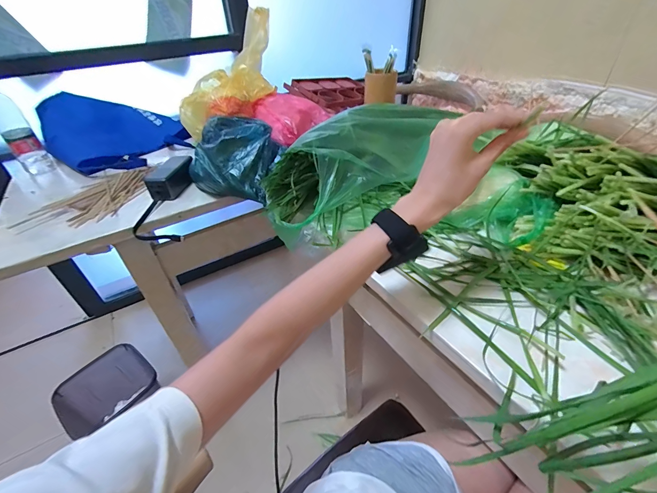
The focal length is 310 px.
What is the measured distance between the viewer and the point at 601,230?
0.423 meters

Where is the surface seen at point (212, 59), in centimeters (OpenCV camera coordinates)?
(-46.1, -74.5, 123.7)

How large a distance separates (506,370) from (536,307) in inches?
4.70

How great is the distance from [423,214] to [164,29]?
1.270 metres

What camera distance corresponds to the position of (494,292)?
0.431 metres

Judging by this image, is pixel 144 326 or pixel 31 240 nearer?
pixel 31 240

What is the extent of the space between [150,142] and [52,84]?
33.4 centimetres

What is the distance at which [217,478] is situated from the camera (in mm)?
974

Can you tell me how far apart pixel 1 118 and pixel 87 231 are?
18.07 inches

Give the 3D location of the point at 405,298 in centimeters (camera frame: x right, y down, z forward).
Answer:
(11.0, 7.4, 44.3)

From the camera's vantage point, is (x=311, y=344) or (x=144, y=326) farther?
(x=144, y=326)

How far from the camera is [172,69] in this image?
3.723ft

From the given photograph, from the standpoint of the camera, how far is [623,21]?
3.329ft

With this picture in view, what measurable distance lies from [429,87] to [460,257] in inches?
53.43

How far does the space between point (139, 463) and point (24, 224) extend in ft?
2.144

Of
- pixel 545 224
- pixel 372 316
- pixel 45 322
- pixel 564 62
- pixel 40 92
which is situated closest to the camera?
pixel 545 224

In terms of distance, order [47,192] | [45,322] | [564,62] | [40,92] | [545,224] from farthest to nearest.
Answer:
[45,322] → [564,62] → [40,92] → [47,192] → [545,224]

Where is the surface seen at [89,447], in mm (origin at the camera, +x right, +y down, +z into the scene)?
(-155, 130, 202)

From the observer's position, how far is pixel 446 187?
0.307m

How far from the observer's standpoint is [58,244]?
0.573m

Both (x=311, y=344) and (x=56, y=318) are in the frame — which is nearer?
(x=311, y=344)

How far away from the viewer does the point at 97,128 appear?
96.2cm

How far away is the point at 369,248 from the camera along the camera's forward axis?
1.059ft
